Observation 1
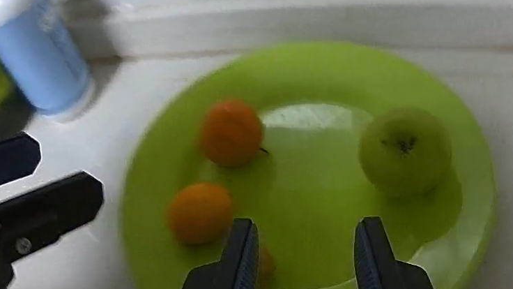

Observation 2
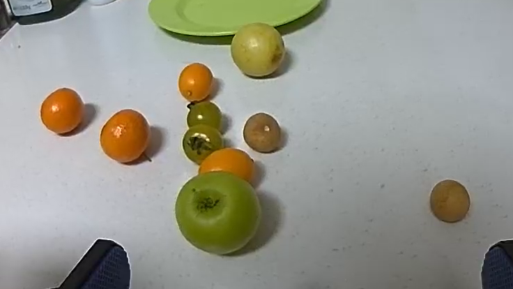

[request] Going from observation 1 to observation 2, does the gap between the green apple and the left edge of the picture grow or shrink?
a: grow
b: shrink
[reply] b: shrink
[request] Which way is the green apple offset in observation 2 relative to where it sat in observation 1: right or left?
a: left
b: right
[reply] a: left
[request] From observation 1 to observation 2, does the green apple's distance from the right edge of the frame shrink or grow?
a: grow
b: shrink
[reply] a: grow
